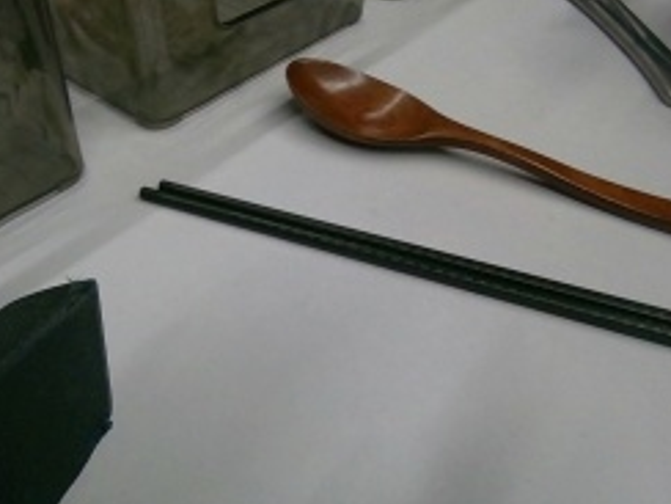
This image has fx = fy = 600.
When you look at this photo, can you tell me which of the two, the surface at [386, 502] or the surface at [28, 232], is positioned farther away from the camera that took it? surface at [28, 232]
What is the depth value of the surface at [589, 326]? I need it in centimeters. 19.3
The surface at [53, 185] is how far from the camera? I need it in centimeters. 20.7
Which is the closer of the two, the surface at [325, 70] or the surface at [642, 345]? surface at [642, 345]
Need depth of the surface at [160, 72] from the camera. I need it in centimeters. 22.6
